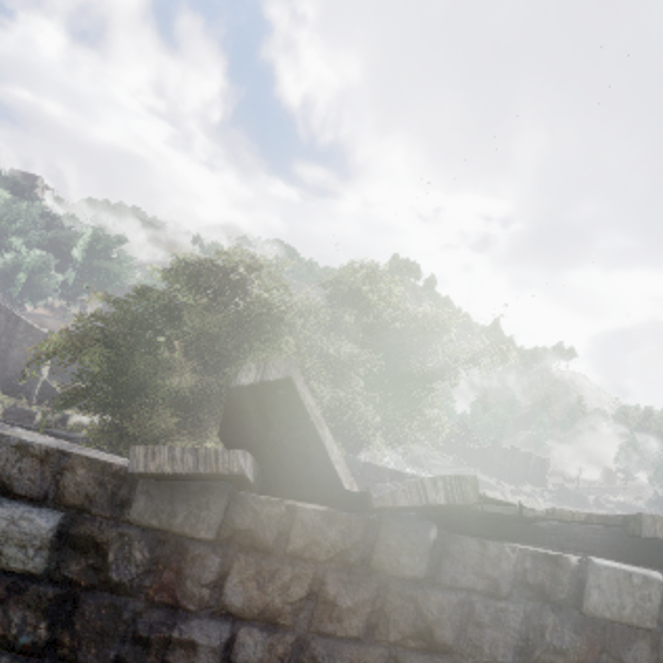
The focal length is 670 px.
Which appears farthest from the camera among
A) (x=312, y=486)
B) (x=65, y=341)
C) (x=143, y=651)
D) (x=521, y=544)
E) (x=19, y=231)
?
(x=19, y=231)

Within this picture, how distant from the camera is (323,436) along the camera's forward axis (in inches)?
188

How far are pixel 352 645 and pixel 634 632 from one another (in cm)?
192

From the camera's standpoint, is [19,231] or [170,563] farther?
[19,231]

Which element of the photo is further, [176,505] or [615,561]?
[615,561]

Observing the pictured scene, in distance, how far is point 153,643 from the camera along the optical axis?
4.37m

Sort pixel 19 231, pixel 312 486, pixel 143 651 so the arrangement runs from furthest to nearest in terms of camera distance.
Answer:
pixel 19 231 > pixel 312 486 > pixel 143 651

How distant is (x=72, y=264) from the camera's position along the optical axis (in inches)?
3320

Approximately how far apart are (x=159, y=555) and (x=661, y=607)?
3359mm

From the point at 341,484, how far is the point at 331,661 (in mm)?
1277

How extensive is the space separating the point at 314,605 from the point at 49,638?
60.6 inches

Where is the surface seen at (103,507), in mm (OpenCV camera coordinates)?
(-1345, 1098, 4500)

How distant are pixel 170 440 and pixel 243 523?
1091cm

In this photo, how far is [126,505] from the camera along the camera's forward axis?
450cm

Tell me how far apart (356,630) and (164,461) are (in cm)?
162

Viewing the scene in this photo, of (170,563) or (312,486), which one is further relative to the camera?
(312,486)

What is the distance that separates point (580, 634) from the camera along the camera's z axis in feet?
14.1

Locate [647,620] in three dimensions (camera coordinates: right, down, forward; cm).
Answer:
(213, 196, 419)

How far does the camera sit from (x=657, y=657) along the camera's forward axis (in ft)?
13.9

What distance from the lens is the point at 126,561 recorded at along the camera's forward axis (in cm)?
445

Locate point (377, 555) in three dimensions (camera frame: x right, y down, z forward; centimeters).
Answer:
(33, 145, 432)

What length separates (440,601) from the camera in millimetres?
4354

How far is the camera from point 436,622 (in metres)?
4.33
